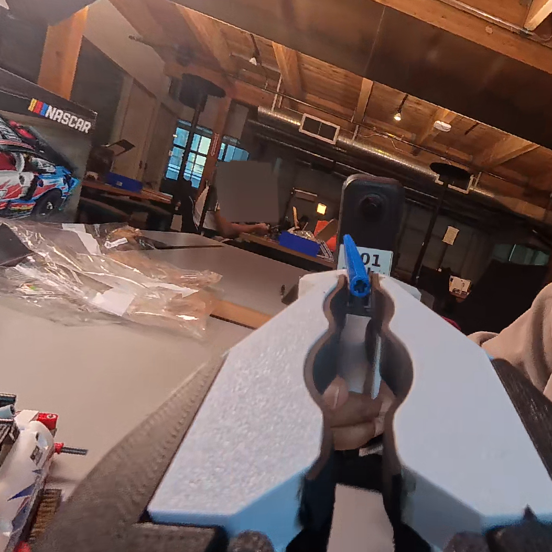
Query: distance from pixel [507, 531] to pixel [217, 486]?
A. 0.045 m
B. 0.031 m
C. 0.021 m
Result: A. 0.045 m
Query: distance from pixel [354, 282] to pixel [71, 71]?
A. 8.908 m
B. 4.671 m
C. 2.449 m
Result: B. 4.671 m
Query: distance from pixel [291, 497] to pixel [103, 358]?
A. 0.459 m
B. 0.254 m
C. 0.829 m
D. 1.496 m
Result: A. 0.459 m
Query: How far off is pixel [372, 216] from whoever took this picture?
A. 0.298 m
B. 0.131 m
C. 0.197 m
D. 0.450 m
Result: A. 0.298 m
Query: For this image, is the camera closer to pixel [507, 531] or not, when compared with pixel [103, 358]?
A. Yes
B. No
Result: A. Yes
